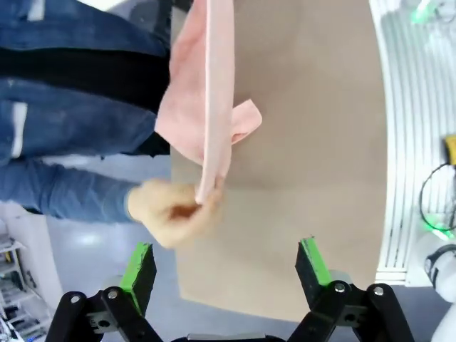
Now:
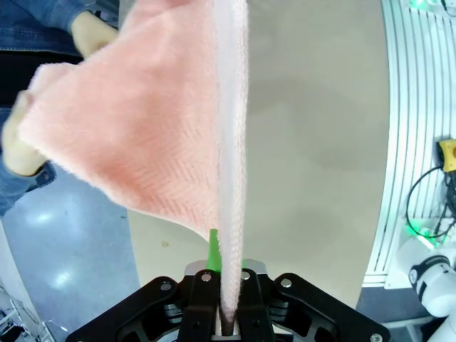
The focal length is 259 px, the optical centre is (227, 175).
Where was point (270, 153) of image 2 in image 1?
[288, 149]
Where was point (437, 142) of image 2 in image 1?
[443, 140]
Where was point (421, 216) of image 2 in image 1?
[436, 212]
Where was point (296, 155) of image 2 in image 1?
[308, 149]
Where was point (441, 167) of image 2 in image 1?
[449, 162]
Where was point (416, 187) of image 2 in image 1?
[427, 183]
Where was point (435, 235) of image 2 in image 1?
[450, 228]
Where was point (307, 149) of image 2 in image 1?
[317, 144]
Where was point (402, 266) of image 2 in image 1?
[419, 260]
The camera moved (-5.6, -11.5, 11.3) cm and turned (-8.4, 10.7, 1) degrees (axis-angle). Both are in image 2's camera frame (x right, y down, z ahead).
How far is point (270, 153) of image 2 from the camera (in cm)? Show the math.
In image 1: (288, 149)
Lens distortion: small
Without the rotation = (288, 149) rotated by (8.4, -10.7, -1) degrees = (239, 110)
Shift in y = 110 - 153 = -43 px
Pixels from centre = 110 - 175 = -65 px
Depth = (focal length * move down - pixels from centre * move ahead) / shift = (259 * (-11.5) - (-65) * 11.3) / (-43) = (-2978.5 - (-734.5)) / (-43) = -2244 / (-43) = 52.2 cm
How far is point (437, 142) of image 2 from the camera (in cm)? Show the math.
In image 1: (443, 140)
Lens distortion: too large to triangulate
Depth ~ 54.2 cm
